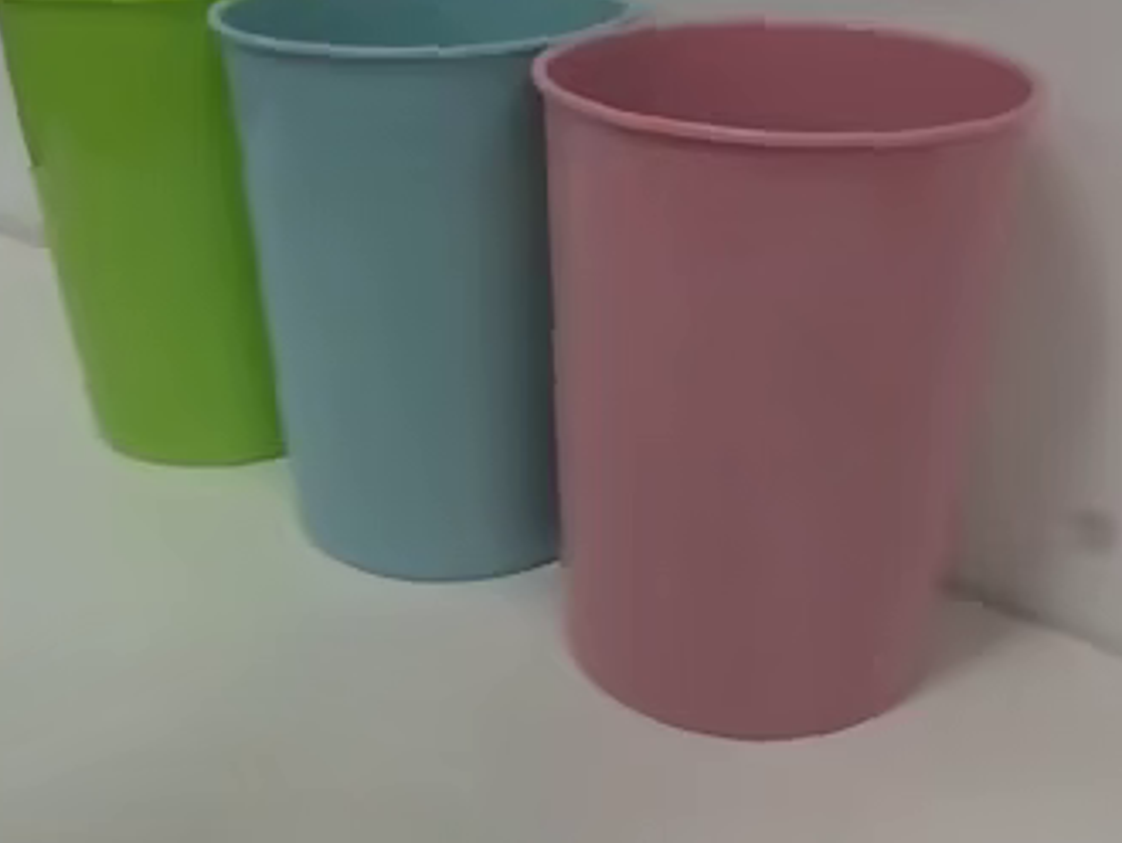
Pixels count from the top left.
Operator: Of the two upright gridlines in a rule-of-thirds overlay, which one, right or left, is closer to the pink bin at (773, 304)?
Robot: right
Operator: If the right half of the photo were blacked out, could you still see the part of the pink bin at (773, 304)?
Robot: no
